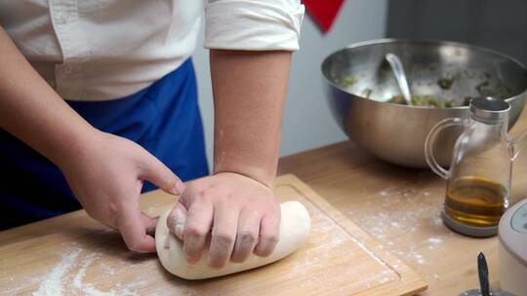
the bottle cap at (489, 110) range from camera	4 feet
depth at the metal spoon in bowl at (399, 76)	6 feet
